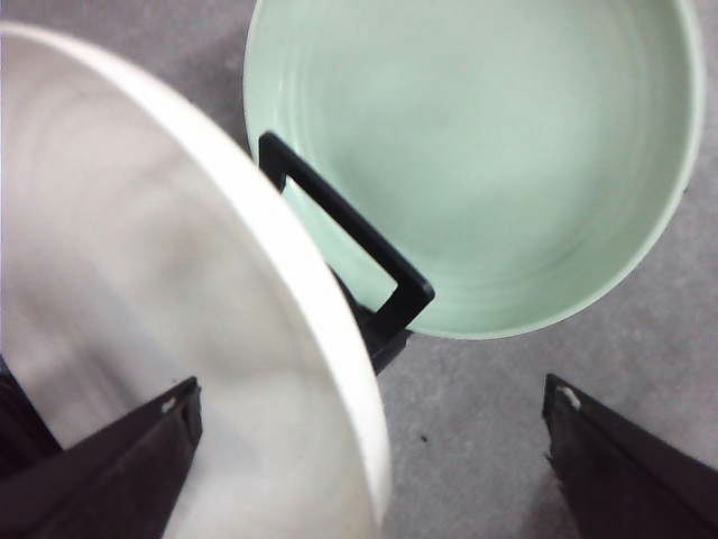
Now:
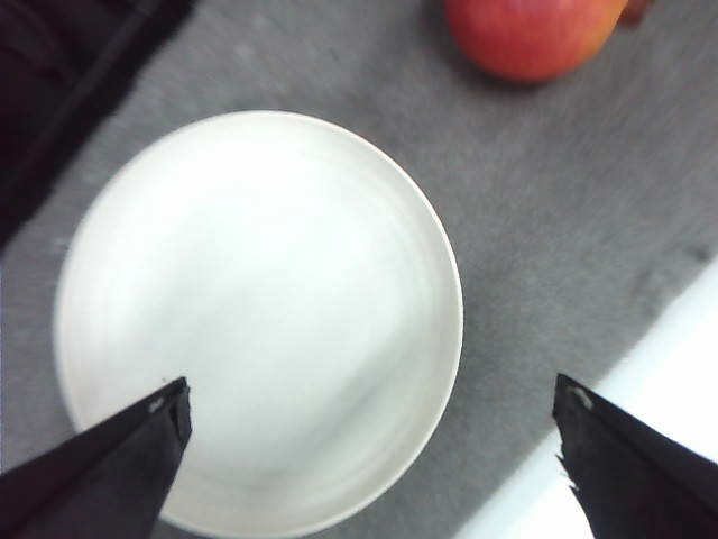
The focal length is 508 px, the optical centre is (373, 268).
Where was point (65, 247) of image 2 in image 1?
out of view
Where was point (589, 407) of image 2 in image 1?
on the gripper
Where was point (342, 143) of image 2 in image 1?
out of view
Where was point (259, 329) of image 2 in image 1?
out of view
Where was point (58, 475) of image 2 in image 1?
on the gripper
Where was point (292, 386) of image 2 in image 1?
out of view
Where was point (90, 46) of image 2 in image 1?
out of view
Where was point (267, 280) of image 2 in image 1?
out of view
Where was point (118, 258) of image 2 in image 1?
out of view
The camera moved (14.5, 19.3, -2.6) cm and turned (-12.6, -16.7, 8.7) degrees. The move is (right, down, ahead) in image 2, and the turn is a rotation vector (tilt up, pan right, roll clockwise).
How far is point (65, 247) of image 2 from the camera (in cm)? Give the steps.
Same point in image 1: out of view, so can't triangulate
Estimated depth ≈ 29.8 cm
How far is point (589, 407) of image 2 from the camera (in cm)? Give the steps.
Same point in image 1: it moves with the camera, so can't triangulate
Estimated depth ≈ 10.8 cm
